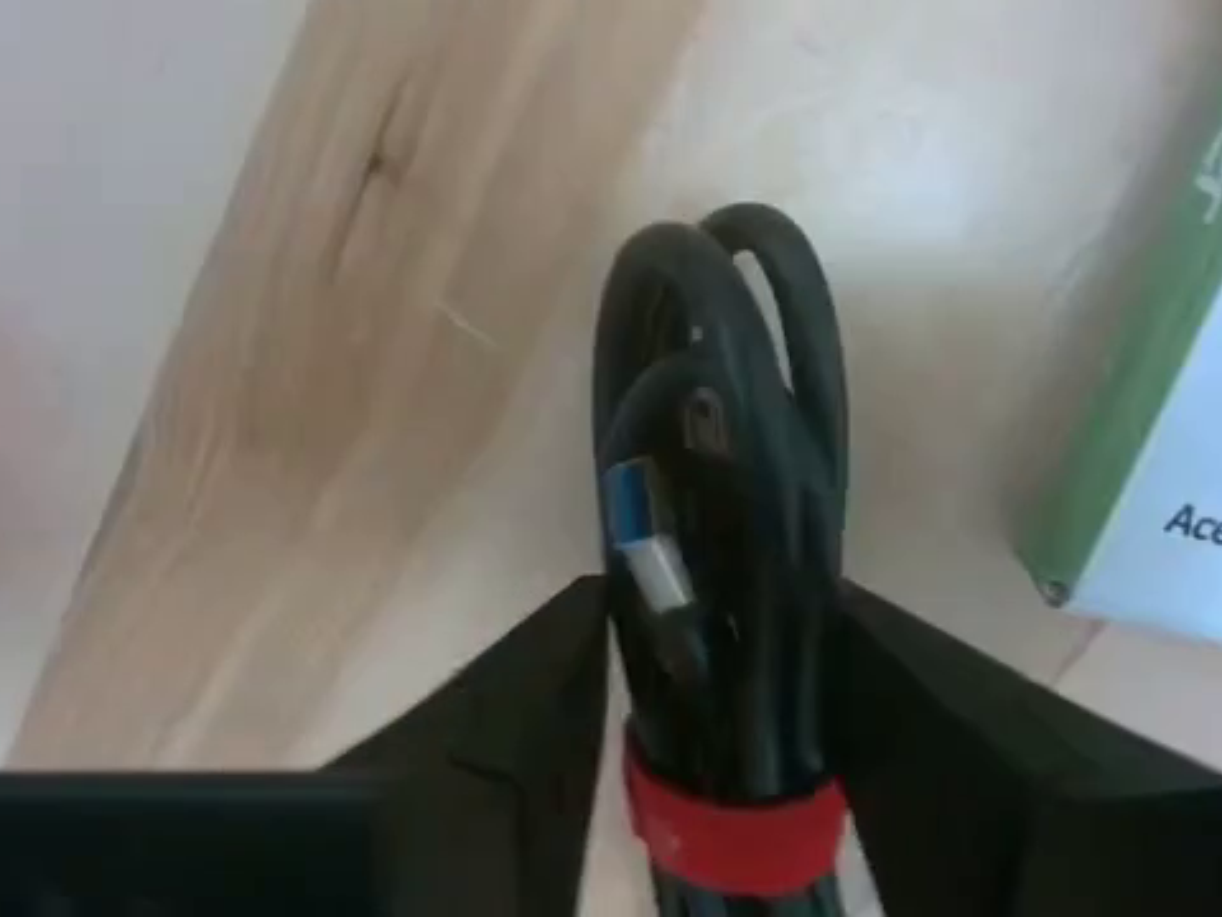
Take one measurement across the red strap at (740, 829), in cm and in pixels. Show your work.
Actual size ≈ 2.3 cm
Opposite edges: (632, 809), (835, 847)
Size in pixels = √((835 − 632)² + (847 − 809)²) = 207 px
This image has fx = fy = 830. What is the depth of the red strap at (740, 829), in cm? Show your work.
Depth = focal length × actual size ÷ size in pixels = 830 × 2.3 ÷ 207 = 9.2 cm
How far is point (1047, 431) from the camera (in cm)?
11.6
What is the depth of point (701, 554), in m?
0.091
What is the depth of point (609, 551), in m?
0.096
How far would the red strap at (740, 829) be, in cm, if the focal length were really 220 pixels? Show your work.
Depth = focal length × actual size ÷ size in pixels = 220 × 2.3 ÷ 207 = 2.4 cm
